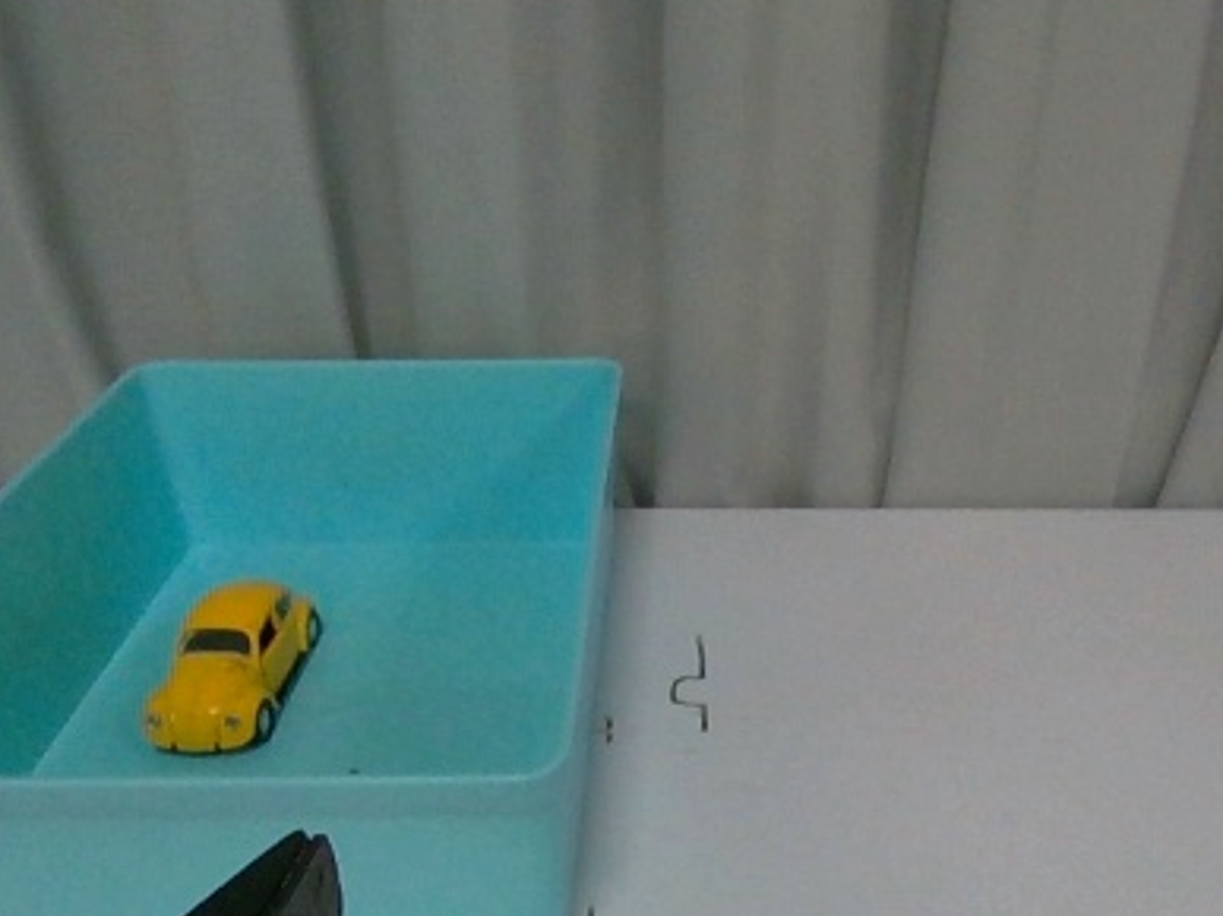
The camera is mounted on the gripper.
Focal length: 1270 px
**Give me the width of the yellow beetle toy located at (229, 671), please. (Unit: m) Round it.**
0.05m

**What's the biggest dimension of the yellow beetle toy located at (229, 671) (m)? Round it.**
0.08m

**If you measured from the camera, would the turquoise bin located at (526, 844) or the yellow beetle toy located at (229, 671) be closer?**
the turquoise bin

